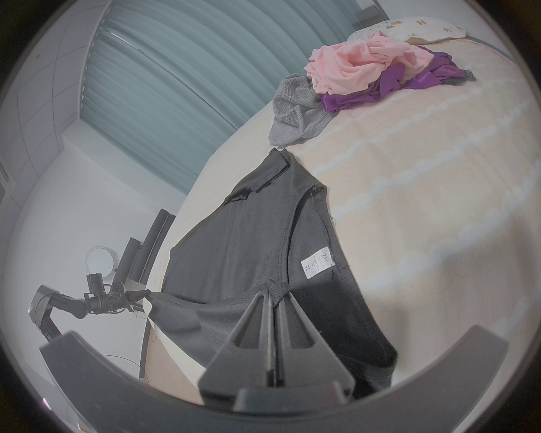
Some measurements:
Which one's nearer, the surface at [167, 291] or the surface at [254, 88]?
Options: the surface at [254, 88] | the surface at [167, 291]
the surface at [167, 291]
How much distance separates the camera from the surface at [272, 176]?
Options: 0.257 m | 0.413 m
0.257 m
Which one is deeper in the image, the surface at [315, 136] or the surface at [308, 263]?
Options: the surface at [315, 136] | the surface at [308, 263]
the surface at [315, 136]
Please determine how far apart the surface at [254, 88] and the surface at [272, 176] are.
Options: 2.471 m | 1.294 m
1.294 m
